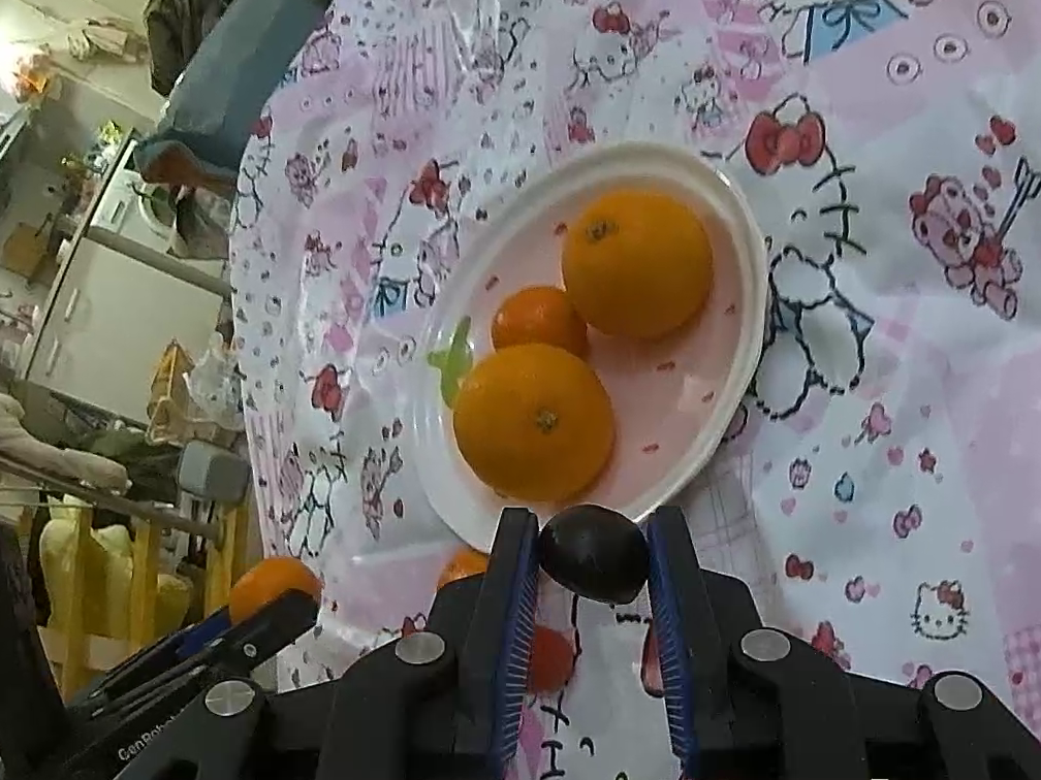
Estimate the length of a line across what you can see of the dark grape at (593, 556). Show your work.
Physical span ≈ 1.7 cm
Edges: (575, 593), (615, 513)
Span in pixels = sqrt((615 - 575)^2 + (593 - 513)^2) = 89 px
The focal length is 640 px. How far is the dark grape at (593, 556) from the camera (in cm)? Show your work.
Distance from the camera = focal length * physical span / span in pixels = 640 * 1.7 / 89 = 12.2 cm
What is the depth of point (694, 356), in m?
0.26
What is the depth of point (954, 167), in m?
0.19
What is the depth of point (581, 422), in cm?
24.1
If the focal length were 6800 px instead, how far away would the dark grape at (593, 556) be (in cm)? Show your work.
Distance from the camera = focal length * physical span / span in pixels = 6800 * 1.7 / 89 = 129.9 cm
